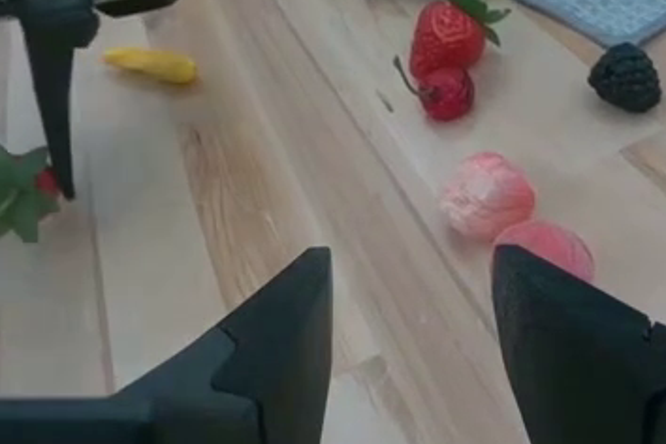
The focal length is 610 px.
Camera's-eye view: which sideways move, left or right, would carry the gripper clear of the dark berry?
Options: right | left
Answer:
left
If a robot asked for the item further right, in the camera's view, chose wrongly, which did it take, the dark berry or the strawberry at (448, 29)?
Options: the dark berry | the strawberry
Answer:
the strawberry
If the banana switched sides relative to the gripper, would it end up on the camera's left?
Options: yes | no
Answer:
no
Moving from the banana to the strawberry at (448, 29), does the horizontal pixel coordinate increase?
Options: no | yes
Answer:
yes
